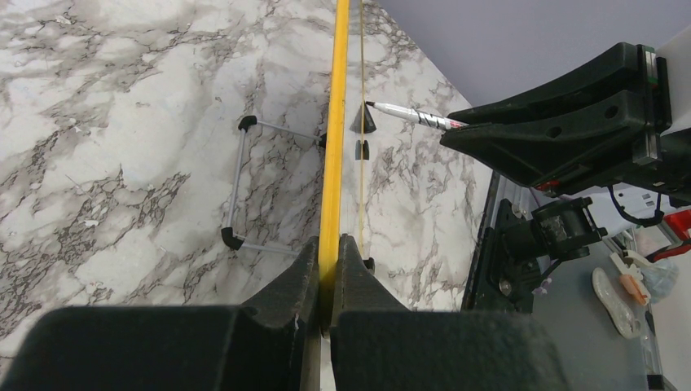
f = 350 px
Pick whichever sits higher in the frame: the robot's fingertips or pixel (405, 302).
the robot's fingertips
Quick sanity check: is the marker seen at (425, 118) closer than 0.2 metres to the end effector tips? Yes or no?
yes
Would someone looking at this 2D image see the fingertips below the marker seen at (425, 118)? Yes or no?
yes
